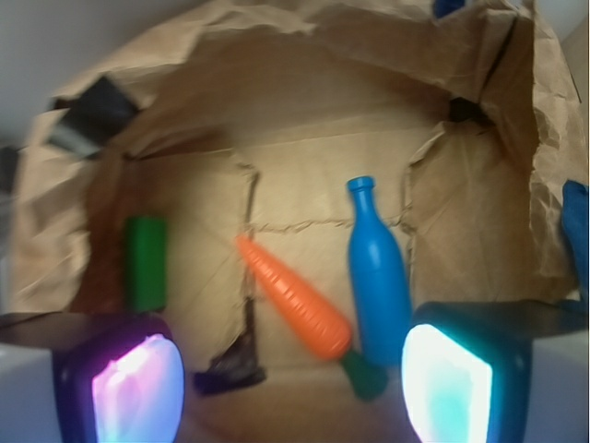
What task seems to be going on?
Picking up objects
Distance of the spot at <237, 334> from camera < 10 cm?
no
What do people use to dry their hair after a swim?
A towel
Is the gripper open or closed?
Open
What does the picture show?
A gripper with two glowing fingertips is above a space lined with crumpled brown paper, holding a blue bottle, an orange toy carrot and a green block.
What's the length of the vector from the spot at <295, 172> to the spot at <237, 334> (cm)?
12 cm
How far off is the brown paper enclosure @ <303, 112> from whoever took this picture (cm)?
22 cm
